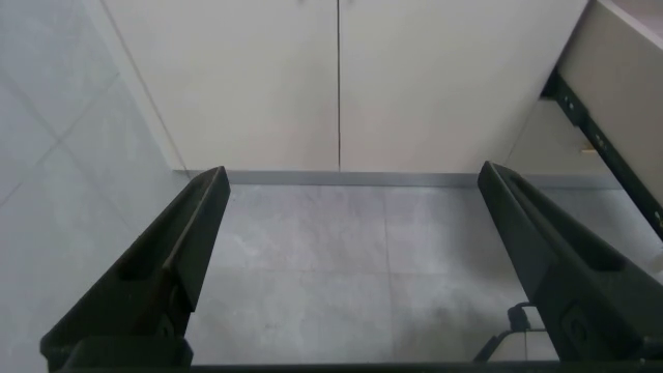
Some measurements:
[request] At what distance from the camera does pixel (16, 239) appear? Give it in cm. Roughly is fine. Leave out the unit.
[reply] 47
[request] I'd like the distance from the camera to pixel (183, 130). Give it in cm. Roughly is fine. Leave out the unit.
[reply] 82
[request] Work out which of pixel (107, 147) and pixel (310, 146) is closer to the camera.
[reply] pixel (107, 147)
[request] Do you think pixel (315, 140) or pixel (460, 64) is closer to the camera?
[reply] pixel (460, 64)
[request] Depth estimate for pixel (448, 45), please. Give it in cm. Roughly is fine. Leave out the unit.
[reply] 64
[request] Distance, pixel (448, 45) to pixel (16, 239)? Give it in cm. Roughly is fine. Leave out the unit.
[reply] 78
